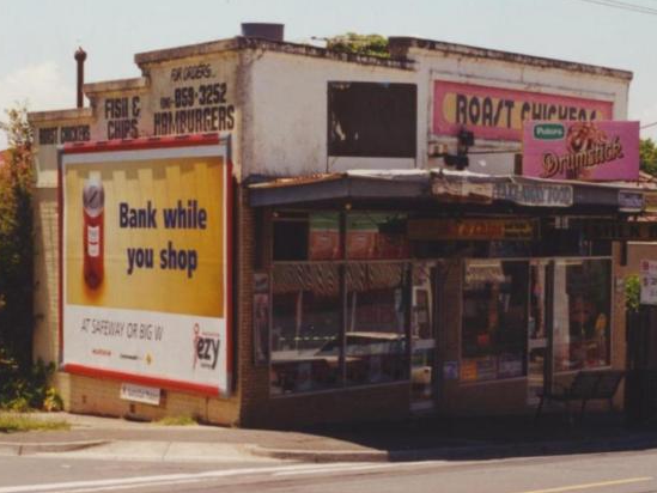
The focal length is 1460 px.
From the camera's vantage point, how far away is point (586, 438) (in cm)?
2304

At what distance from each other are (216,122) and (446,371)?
6154mm

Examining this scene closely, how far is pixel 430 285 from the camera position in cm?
2472

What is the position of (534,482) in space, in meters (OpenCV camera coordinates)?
(2.37, 2.72, 16.77)

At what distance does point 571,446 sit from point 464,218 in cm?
409

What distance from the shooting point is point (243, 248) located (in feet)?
71.0

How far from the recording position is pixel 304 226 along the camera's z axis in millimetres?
22359

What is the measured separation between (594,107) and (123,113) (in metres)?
9.28

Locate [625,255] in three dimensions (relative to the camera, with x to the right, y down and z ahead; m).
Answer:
(5.95, 0.18, 29.38)

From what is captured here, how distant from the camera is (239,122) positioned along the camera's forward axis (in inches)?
852

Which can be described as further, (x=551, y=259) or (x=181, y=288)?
(x=551, y=259)

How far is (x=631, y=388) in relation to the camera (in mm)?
25551

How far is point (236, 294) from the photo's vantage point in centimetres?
2171

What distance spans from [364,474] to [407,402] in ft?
21.0

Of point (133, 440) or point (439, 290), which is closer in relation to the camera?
point (133, 440)

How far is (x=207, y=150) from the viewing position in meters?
22.3

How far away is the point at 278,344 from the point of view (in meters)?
22.1

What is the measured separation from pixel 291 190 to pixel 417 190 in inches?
74.0

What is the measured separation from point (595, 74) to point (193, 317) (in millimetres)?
10085

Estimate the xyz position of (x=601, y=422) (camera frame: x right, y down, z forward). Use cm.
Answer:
(480, 311, 2566)
